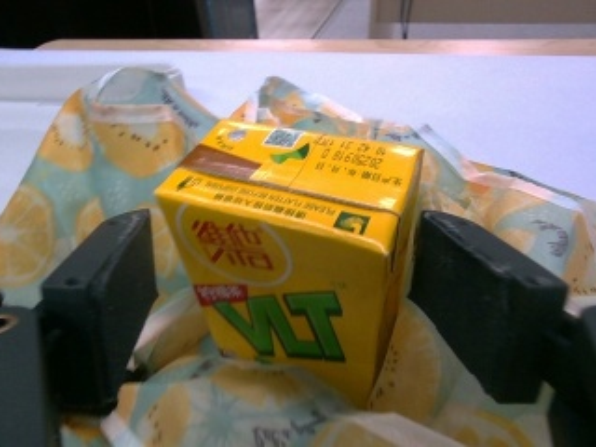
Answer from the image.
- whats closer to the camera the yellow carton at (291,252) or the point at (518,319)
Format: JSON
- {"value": "point at (518,319)"}
